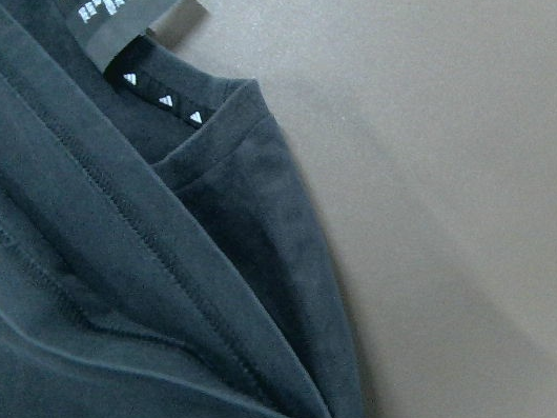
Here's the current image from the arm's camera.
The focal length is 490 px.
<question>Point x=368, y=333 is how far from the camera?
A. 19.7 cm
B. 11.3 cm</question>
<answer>A. 19.7 cm</answer>
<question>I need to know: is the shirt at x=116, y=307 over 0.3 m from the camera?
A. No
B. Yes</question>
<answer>A. No</answer>
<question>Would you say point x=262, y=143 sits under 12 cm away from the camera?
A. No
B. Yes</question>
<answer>A. No</answer>
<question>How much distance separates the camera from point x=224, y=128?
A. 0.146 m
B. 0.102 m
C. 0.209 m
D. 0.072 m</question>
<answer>C. 0.209 m</answer>
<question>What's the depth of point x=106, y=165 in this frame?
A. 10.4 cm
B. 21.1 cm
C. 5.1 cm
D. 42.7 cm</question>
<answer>B. 21.1 cm</answer>
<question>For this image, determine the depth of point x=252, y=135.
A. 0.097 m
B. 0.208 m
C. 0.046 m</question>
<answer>B. 0.208 m</answer>
